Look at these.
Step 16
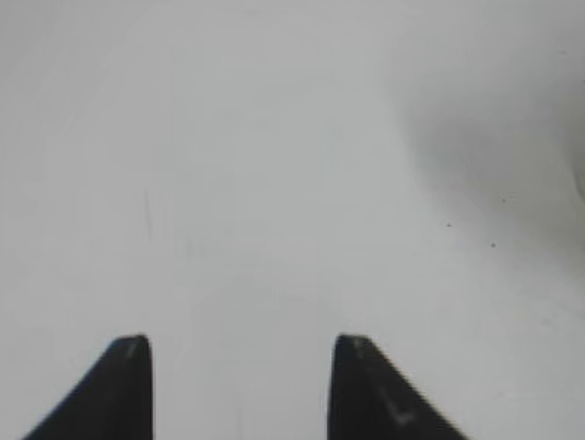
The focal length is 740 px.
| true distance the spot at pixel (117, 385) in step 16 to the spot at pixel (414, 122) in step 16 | 455 millimeters. |
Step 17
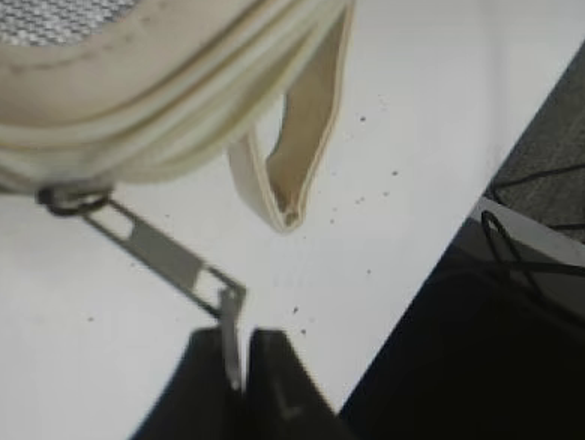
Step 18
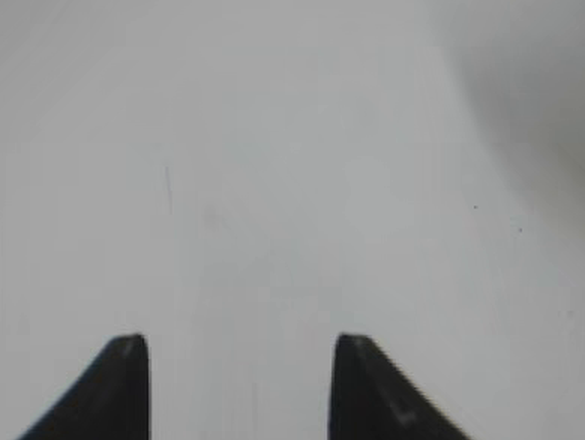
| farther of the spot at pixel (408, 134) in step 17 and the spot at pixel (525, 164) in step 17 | The spot at pixel (525, 164) in step 17. |
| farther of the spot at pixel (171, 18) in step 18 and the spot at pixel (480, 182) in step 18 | The spot at pixel (171, 18) in step 18. |
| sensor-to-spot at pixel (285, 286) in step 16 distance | 433 millimeters. |
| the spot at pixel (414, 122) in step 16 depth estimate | 529 millimeters. |
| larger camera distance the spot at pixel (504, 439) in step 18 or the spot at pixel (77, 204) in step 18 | The spot at pixel (77, 204) in step 18. |
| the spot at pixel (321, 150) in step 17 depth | 263 millimeters. |
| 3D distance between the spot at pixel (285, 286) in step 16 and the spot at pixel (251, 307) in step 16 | 25 millimeters. |
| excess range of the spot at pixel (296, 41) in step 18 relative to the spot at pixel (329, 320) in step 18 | 141 millimeters. |
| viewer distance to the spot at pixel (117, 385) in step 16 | 97 millimeters. |
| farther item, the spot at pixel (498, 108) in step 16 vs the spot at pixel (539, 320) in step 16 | The spot at pixel (498, 108) in step 16. |
